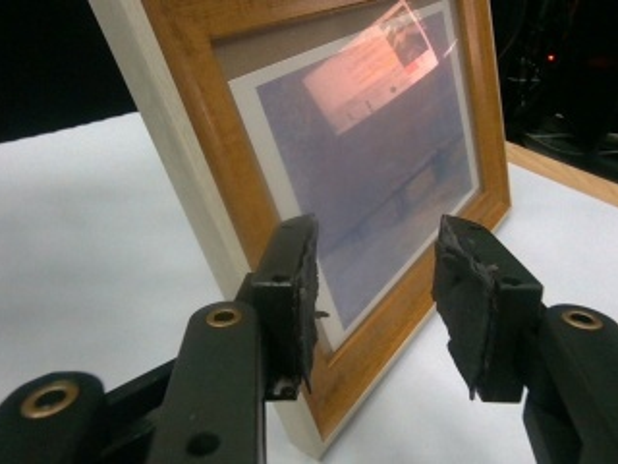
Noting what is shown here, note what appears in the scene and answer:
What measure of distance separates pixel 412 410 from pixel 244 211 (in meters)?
0.139

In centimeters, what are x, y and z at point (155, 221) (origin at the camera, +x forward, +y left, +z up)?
(33.5, 11.9, 0.8)

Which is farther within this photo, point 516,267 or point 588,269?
point 588,269

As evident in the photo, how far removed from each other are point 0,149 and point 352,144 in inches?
15.35

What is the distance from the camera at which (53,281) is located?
0.284 m

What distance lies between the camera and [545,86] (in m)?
1.776

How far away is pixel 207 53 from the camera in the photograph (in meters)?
0.130

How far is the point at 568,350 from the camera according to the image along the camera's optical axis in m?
0.059

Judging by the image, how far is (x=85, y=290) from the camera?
10.94 inches

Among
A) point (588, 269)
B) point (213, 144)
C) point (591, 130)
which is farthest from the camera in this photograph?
point (591, 130)

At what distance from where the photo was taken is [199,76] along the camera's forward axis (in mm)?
125

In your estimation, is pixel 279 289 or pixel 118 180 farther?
pixel 118 180

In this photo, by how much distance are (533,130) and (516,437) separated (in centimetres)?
198.7

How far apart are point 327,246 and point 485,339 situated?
12.4 cm

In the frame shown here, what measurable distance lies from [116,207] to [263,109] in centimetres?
23.1

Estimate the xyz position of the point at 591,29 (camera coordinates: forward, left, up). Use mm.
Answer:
(1638, -1160, 829)

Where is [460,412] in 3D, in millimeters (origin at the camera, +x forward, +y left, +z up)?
(208, -77, -92)

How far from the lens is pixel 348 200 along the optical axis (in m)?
0.205

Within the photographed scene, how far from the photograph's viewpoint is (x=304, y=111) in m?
0.182

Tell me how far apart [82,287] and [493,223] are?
0.289m

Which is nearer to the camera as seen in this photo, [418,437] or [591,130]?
[418,437]

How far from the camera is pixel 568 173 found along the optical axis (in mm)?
432

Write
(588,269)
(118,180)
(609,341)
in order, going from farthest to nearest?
(118,180) → (588,269) → (609,341)
